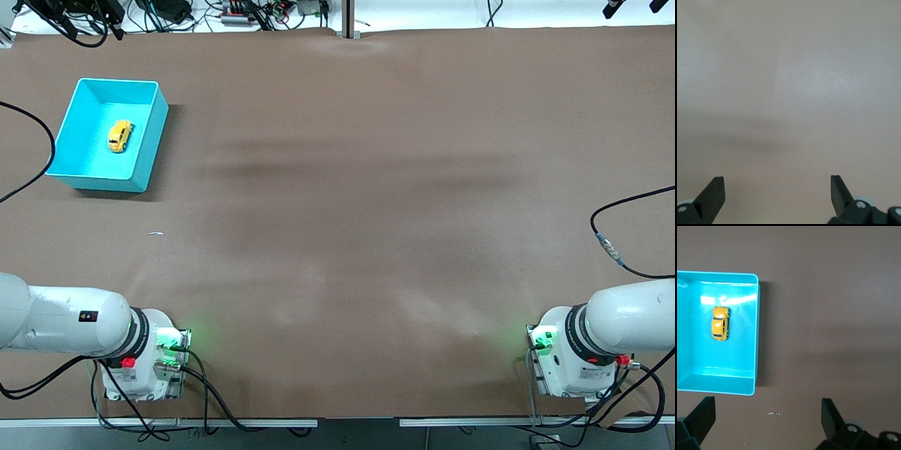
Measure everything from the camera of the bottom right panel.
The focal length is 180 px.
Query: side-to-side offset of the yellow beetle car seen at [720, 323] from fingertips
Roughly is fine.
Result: About 166 mm left, I think.
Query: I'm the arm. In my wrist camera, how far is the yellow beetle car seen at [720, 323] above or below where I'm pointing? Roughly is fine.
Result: About 77 mm up.
